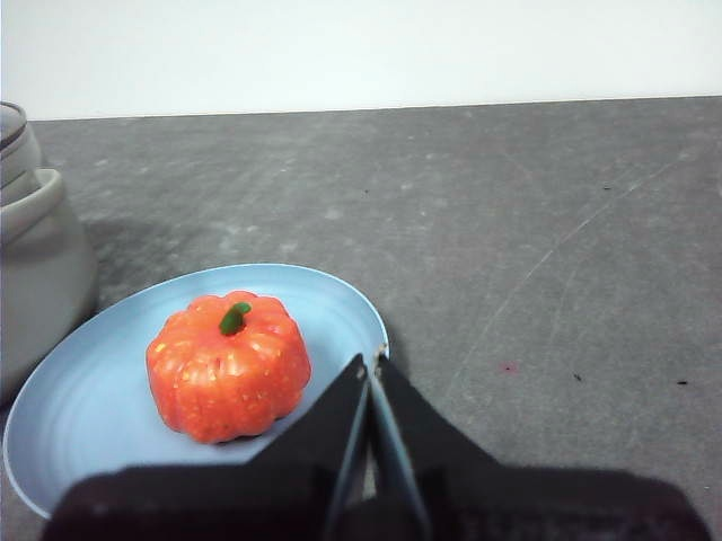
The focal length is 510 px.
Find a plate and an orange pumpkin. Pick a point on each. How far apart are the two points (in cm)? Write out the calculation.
Plate: at (84, 419), depth ~ 28.2 cm
Orange pumpkin: at (229, 366), depth ~ 23.5 cm
Offset across the image ~ 10.1 cm
Depth offset = 28.2 - 23.5 = 4.7 cm
Total distance = sqrt(offset across the image**2 + depth offset**2) = sqrt(10.1**2 + 4.7**2) = 11.1 cm
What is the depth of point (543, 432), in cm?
25.5
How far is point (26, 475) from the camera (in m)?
0.236
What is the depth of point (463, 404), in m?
0.274
